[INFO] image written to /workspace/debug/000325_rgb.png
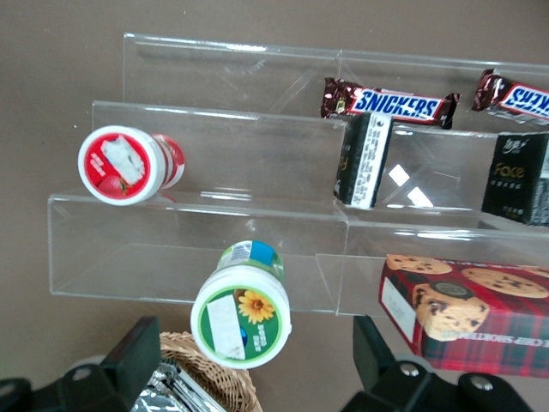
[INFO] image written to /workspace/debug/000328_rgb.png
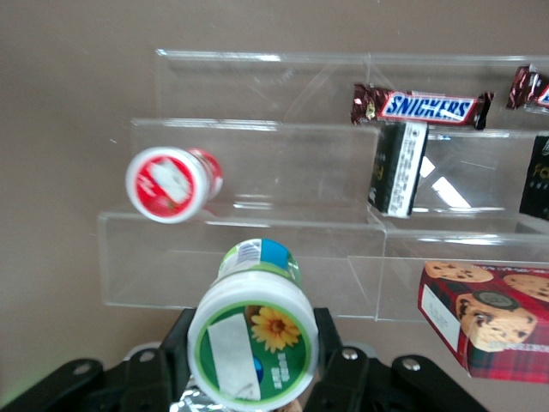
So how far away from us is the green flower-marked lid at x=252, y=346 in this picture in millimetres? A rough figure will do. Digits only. 129
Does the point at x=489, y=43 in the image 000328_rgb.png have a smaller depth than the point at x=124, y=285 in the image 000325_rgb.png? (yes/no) No.
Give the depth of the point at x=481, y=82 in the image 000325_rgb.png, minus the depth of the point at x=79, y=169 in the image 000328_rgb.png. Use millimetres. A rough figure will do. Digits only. -54
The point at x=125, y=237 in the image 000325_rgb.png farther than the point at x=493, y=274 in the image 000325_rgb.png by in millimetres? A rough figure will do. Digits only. 36
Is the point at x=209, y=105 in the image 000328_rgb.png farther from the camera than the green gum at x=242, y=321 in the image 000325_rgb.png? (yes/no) Yes.
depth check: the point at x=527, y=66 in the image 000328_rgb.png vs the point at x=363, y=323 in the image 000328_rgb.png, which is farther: point at x=363, y=323 in the image 000328_rgb.png
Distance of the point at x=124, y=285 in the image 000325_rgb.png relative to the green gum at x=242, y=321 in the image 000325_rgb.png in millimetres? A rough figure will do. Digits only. 138
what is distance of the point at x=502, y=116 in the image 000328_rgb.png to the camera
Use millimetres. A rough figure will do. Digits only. 377
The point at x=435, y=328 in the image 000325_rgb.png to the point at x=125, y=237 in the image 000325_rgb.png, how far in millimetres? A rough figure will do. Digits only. 231
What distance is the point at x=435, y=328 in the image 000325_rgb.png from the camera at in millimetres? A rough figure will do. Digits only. 181
